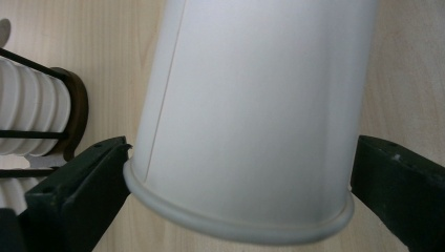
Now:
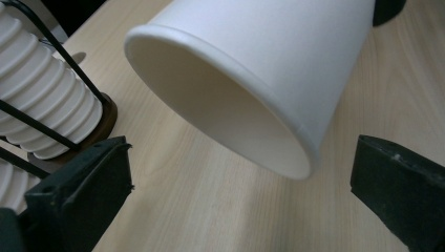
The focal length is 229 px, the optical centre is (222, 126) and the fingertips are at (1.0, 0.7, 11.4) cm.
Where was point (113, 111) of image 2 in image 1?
[79, 84]
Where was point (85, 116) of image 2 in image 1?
[53, 103]
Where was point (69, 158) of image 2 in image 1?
[63, 146]
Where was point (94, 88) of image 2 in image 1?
[44, 68]
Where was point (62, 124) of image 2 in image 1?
[36, 121]
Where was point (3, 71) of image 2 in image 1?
out of view
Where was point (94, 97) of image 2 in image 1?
[50, 77]
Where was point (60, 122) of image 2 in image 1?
[33, 121]
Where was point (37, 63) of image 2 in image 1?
out of view
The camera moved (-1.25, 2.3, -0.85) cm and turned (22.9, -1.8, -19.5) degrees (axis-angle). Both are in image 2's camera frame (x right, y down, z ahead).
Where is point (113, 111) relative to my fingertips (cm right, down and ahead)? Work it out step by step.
In image 1: (79, 84)
Lens distortion: small
Corrected for the turn = (79, 84) rotated by (-22.9, 1.8, 19.5) degrees = (99, 132)
Parallax in y = 132 - 111 = 21 px
Pixels from centre = 132 - 126 = 6 px
Depth = (focal length * move down - pixels from centre * move ahead) / parallax = (229 * 2.3 - 6 * (-0.85)) / 21 = (526.7 - (-5.1)) / 21 = 531.8 / 21 = 25.3 cm
Right of the camera = (x - centre x) * depth / focal length = (113 - 222) * 25.3 / 229 = -12.0 cm
Down from the camera = (y - centre y) * depth / focal length = (111 - 126) * 25.3 / 229 = -1.7 cm
Offset = (right, down, depth) - fingertips = (-12.0, -1.7, 25.3) - (1.0, 0.7, 11.4) = (-13.0, -2.4, 13.9) cm
Is that point where the fingertips would close? no
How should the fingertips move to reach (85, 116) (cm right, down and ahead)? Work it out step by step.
In image 1: (53, 103)
Lens distortion: small
Corrected for the turn = (53, 103) rotated by (-22.9, 1.8, 19.5) degrees = (67, 140)
Parallax in y = 140 - 116 = 24 px
Pixels from centre = 140 - 126 = 14 px
Depth = (focal length * move down - pixels from centre * move ahead) / parallax = (229 * 2.3 - 14 * (-0.85)) / 24 = (526.7 - (-11.9)) / 24 = 538.6 / 24 = 22.4 cm
Right of the camera = (x - centre x) * depth / focal length = (85 - 222) * 22.4 / 229 = -13.4 cm
Down from the camera = (y - centre y) * depth / focal length = (116 - 126) * 22.4 / 229 = -1.0 cm
Offset = (right, down, depth) - fingertips = (-13.4, -1.0, 22.4) - (1.0, 0.7, 11.4) = (-14.4, -1.7, 11.0) cm
Is that point where the fingertips would close? no
